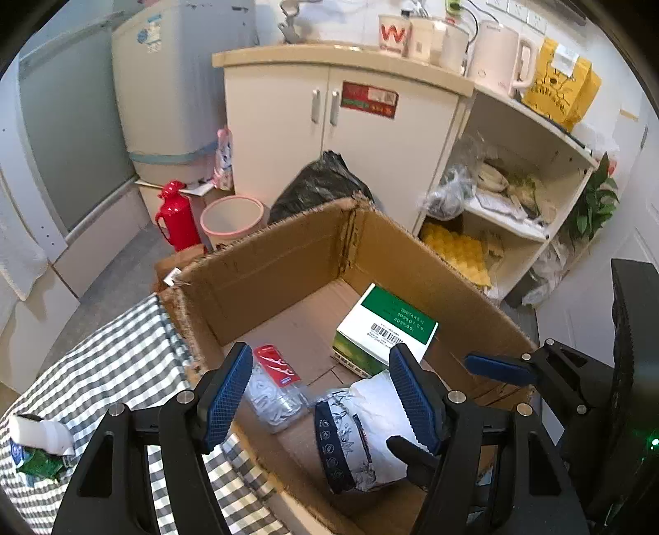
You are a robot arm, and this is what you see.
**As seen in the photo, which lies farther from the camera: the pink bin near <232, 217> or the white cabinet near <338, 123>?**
The pink bin

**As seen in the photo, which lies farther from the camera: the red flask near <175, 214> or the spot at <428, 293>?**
The red flask near <175, 214>

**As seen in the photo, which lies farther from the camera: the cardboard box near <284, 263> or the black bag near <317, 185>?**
The black bag

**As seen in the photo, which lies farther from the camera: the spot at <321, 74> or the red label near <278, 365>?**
The spot at <321, 74>

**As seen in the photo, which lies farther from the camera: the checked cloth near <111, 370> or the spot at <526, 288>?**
The spot at <526, 288>

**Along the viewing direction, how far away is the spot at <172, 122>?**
24.5 inches

